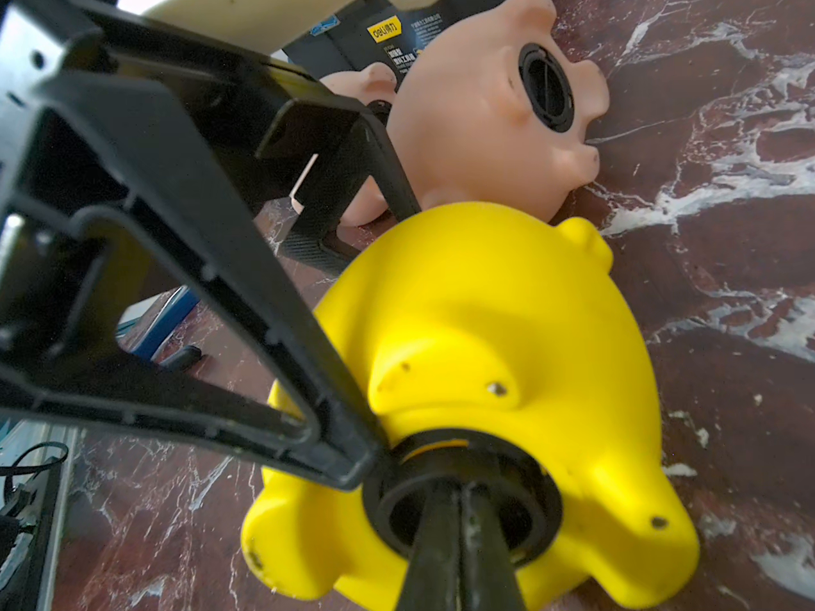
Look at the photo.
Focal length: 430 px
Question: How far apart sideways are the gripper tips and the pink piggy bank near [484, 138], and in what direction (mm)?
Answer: 11 mm right.

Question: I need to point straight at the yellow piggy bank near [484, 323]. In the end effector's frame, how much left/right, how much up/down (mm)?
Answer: 5 mm right and 34 mm up.

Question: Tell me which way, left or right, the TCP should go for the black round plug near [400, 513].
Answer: Left.

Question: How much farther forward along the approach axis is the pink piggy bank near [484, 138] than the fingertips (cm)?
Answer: 13 cm.

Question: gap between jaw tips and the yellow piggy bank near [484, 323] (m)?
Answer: 0.04 m.

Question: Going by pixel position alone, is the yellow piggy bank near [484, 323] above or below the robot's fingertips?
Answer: Above.

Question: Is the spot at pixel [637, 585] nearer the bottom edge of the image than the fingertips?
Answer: Yes.

